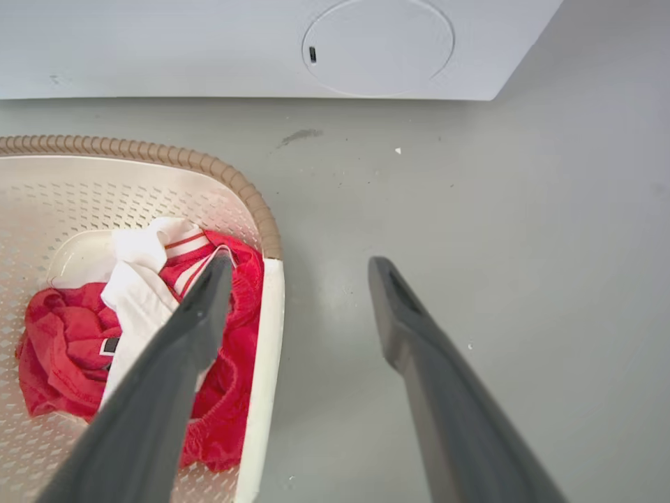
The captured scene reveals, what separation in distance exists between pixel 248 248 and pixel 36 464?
238 mm

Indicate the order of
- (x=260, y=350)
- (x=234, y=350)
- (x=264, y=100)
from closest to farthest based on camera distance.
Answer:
(x=260, y=350) → (x=234, y=350) → (x=264, y=100)

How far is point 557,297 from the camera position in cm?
30.8

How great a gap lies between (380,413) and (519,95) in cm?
32.6

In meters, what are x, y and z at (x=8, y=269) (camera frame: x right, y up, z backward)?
(-0.312, -0.017, -0.288)

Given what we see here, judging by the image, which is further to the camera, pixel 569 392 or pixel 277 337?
pixel 569 392

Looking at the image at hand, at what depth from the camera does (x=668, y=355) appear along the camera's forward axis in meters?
0.292

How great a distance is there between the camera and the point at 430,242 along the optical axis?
32.4 centimetres

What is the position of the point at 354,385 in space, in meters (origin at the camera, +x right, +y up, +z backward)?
(0.015, -0.114, -0.299)

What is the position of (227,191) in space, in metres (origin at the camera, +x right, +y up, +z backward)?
(-0.066, 0.037, -0.206)

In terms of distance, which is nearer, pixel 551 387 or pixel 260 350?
pixel 260 350

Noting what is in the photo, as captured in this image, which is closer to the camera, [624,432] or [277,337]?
[277,337]

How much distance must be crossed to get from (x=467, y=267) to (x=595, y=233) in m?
0.112

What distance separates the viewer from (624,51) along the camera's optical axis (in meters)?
0.357

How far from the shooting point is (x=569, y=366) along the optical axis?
0.295 metres

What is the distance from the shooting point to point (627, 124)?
340 millimetres

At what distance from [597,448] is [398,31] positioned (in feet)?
1.143

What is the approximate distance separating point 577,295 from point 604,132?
15.8 centimetres

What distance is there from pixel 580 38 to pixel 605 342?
11.66 inches

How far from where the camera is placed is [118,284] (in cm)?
26.5

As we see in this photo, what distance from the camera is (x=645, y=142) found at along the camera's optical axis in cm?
33.5

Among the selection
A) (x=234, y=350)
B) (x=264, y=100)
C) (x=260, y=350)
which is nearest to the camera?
(x=260, y=350)

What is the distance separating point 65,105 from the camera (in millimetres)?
391
